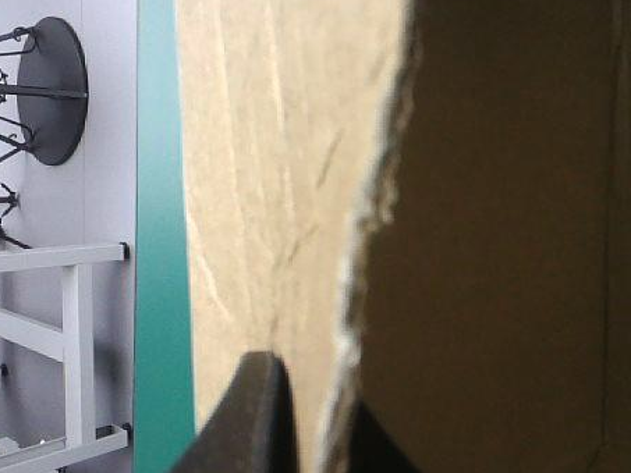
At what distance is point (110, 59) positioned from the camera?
5.517 ft

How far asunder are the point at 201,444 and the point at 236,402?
0.038 ft

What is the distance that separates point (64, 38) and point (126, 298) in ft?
2.362

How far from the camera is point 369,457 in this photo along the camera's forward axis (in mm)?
84

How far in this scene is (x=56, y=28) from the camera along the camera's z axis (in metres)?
1.833

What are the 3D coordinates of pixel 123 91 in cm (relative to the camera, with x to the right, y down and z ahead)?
(-46.8, -35.5, 165.7)

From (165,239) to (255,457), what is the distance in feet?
1.217

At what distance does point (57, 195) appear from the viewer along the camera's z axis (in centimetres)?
190.8

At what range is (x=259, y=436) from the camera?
8.7cm

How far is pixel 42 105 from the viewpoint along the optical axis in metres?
1.912

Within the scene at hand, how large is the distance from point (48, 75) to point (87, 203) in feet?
1.279

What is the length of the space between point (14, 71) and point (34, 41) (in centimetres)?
15.9

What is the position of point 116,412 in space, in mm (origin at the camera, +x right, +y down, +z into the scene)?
(-511, 453, 1770)

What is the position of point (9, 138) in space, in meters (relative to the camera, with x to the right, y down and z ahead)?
(-0.908, -0.292, 2.016)

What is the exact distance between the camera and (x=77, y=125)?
1793 mm

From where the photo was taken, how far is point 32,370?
6.780 ft

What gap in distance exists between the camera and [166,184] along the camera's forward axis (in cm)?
43.7
